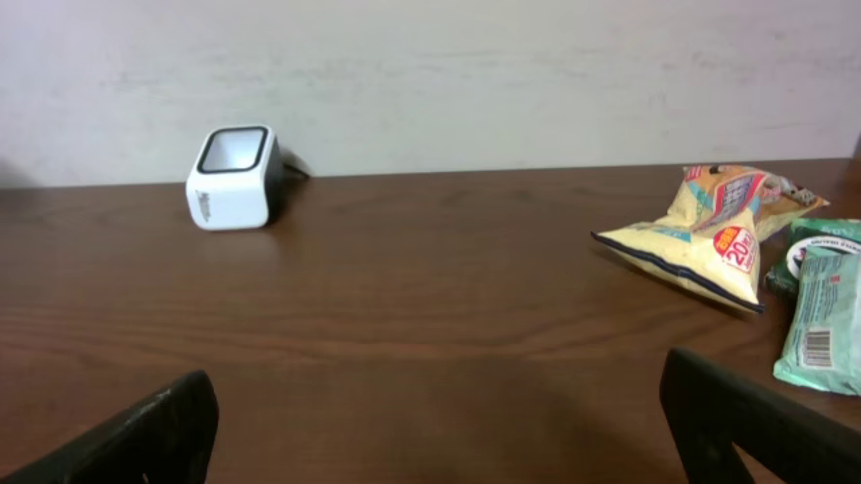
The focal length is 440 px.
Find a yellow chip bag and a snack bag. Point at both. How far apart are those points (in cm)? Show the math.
Yellow chip bag: pixel (694, 248), depth ≈ 33.9 cm
Snack bag: pixel (832, 235), depth ≈ 35.0 cm
Offset across the image ≈ 11.9 cm
Depth offset = 35.0 − 33.9 = 1.1 cm
Straight-line distance = √(offset across the image² + depth offset²) = √(11.9² + 1.1²) = 12.0 cm
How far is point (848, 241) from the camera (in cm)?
33.9
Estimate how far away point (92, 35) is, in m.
0.526
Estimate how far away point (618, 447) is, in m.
0.257
